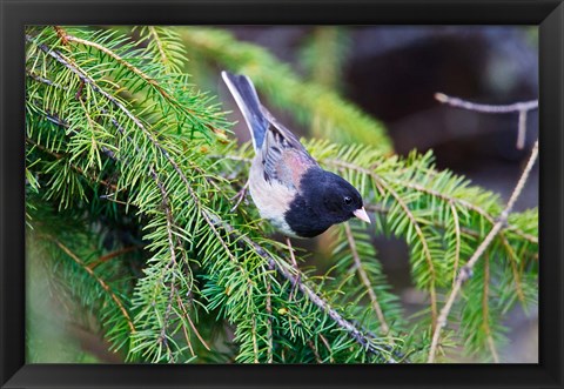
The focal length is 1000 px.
Prompt: How far does the dark-eyed junco bird at (290, 174) lie from the point of view of this shot, in meters? Number only.
Response: 0.677

